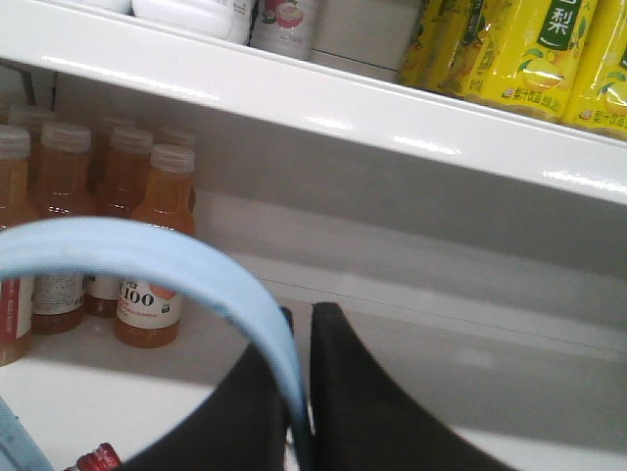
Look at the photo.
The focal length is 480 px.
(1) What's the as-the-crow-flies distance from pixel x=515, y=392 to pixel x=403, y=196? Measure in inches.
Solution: 10.7 inches.
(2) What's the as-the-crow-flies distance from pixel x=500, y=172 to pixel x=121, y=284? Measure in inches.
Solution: 14.7 inches.
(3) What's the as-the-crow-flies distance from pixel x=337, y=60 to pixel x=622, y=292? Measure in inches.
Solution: 19.7 inches.
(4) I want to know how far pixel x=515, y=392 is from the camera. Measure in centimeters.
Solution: 59.4 centimeters.
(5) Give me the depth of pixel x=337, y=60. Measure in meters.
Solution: 0.560 meters.
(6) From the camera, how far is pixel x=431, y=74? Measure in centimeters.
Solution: 45.2 centimeters.
